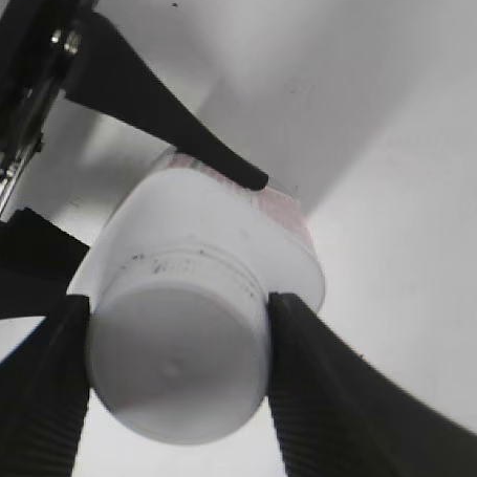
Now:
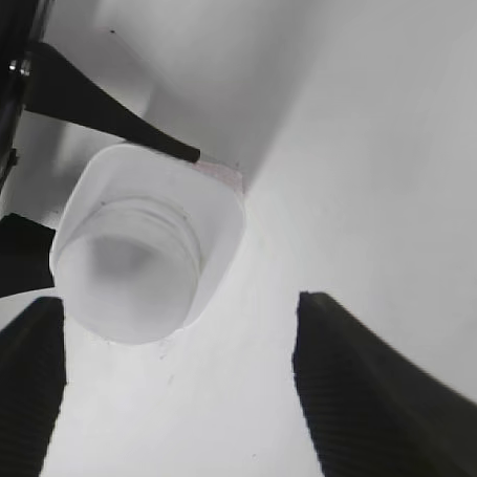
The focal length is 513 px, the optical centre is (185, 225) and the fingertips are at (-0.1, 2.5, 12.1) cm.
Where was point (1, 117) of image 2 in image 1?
[34, 103]
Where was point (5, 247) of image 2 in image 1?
[14, 262]
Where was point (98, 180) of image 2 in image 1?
[147, 212]
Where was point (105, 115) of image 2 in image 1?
[162, 117]
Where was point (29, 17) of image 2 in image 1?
out of view
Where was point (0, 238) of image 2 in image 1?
[8, 246]
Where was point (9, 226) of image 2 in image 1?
[22, 230]
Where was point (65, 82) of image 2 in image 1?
[119, 71]
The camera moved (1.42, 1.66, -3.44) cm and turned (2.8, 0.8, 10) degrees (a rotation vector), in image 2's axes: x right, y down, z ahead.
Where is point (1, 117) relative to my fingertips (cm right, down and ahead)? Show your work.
Same point in image 1: (34, 103)
Lens distortion: small
Without the rotation = (34, 103) rotated by (-2.8, -0.8, -10) degrees = (11, 157)
Parallax in y = 157 − 117 = 40 px
Pixels from centre = 157 − 225 = -68 px
Depth = (focal length × move down − pixels from centre × move ahead) / parallax = (513 × 1.66 − (-68) × (-3.44)) / 40 = (851.58 − 233.92) / 40 = 617.66 / 40 = 15.4 cm
Right of the camera = (x − centre x) × depth / focal length = (1 − 185) × 15.4 / 513 = -5.5 cm
Down from the camera = (y − centre y) × depth / focal length = (117 − 225) × 15.4 / 513 = -3.2 cm
From the fingertips = (right, down, depth) − fingertips = (-5.5, -3.2, 15.4) − (-0.1, 2.5, 12.1) = (-5.4, -5.7, 3.3) cm
Between the fingers? no
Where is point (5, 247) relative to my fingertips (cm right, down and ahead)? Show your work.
Same point in image 1: (14, 262)
Lens distortion: small
Without the rotation = (14, 262) rotated by (-2.8, -0.8, -10) degrees = (16, 318)
Parallax in y = 318 − 247 = 71 px
Pixels from centre = 318 − 225 = 93 px
Depth = (focal length × move down − pixels from centre × move ahead) / parallax = (513 × 1.66 − 93 × (-3.44)) / 71 = (851.58 − (-319.92)) / 71 = 1171.5 / 71 = 16.5 cm
Right of the camera = (x − centre x) × depth / focal length = (5 − 185) × 16.5 / 513 = -5.8 cm
Down from the camera = (y − centre y) × depth / focal length = (247 − 225) × 16.5 / 513 = 0.7 cm
From the fingertips = (right, down, depth) − fingertips = (-5.8, 0.7, 16.5) − (-0.1, 2.5, 12.1) = (-5.7, -1.8, 4.4) cm
Between the fingers? no
